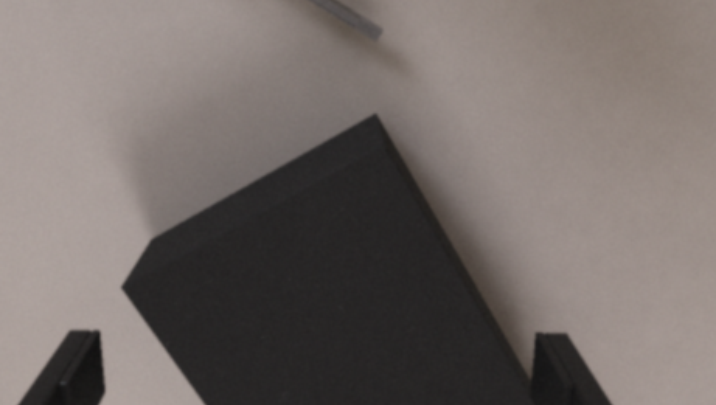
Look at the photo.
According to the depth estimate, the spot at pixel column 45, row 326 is 31.7 centimeters from the camera.
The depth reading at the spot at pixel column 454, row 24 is 27.9 centimeters.
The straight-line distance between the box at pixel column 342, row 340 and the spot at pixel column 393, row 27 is 12.0 centimeters.
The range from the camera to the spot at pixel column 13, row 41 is 27.5 centimeters.
